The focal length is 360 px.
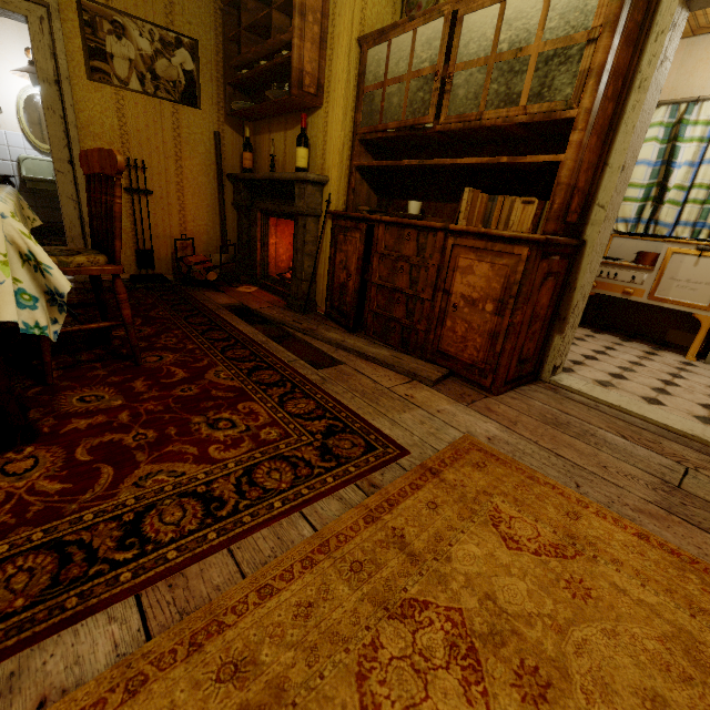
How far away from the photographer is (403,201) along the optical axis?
10.2ft

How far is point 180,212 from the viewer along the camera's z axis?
4008 millimetres

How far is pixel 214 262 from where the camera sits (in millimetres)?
4234

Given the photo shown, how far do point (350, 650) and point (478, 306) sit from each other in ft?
6.11

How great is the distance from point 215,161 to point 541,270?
3.78 metres

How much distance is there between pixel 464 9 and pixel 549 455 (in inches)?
101

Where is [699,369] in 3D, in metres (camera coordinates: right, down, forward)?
(3.07, 0.13, 3.16)

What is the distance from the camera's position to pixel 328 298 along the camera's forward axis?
334 cm

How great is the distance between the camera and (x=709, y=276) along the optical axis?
3227mm

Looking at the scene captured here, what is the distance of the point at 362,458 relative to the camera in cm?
148

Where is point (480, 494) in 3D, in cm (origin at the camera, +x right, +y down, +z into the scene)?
(48, 53, 136)

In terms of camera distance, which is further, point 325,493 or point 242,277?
point 242,277

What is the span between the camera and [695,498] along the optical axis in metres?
1.50

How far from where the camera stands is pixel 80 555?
97 centimetres

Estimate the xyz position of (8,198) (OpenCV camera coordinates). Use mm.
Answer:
(-1369, -620, 1401)

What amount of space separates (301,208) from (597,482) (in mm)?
2929

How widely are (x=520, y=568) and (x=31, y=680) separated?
3.99ft

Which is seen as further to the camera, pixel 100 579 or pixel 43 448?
pixel 43 448

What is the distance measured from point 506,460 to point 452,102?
2.19 meters

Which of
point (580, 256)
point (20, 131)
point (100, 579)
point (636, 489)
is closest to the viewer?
point (100, 579)

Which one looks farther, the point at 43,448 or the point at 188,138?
the point at 188,138

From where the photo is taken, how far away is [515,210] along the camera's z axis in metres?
2.25

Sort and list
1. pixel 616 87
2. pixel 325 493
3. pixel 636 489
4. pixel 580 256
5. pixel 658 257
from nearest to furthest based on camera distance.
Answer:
pixel 325 493 < pixel 636 489 < pixel 616 87 < pixel 580 256 < pixel 658 257
